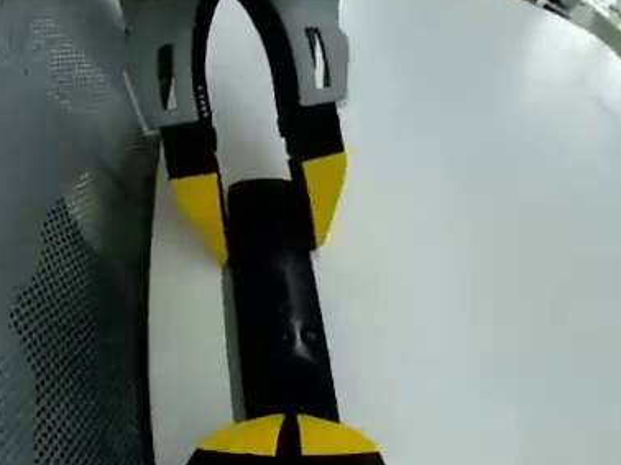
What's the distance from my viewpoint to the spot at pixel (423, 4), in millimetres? 401 mm.
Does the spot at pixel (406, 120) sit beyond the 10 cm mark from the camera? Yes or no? Yes.
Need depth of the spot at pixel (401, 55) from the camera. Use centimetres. 29.8 cm.
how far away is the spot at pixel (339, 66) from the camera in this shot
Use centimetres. 13.2 cm.
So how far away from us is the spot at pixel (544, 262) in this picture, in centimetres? 19.0 cm.
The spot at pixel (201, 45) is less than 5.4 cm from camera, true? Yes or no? No.
